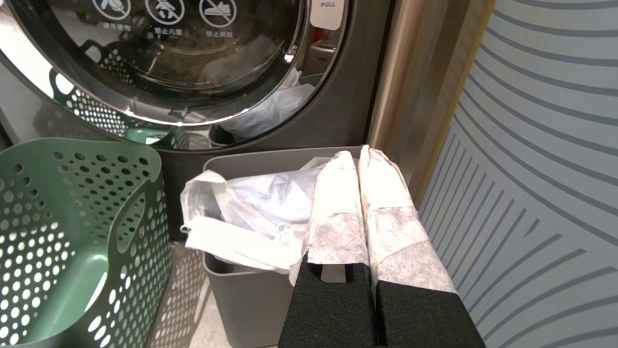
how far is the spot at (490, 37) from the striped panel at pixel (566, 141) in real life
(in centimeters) 9.7 cm
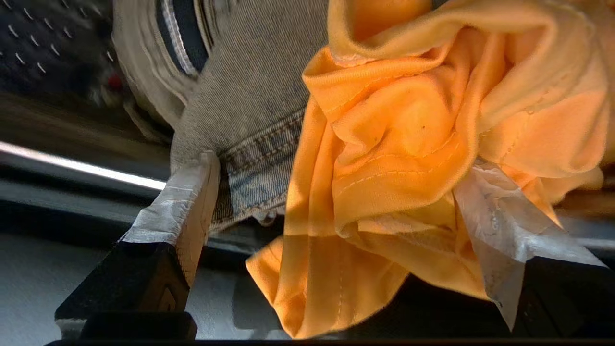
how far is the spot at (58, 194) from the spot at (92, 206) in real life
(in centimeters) 1.5 cm
